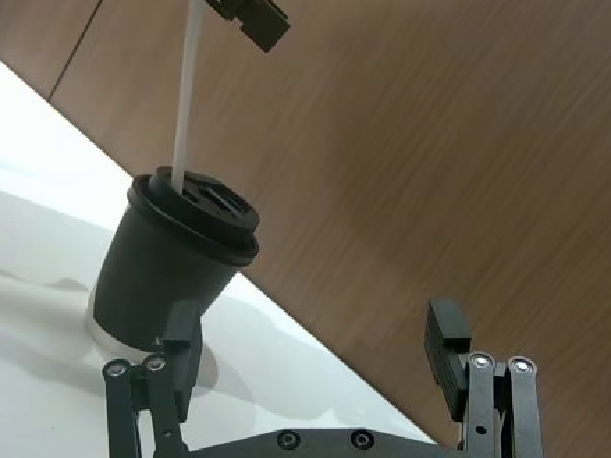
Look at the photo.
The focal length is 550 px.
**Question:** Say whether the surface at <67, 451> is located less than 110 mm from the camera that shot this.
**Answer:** No

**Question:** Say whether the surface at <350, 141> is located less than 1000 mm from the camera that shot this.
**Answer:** Yes

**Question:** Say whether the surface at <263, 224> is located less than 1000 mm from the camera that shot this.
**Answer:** Yes

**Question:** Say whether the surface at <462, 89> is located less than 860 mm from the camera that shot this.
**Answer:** Yes

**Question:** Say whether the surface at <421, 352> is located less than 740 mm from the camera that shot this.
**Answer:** Yes

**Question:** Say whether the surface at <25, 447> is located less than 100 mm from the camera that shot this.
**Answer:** No

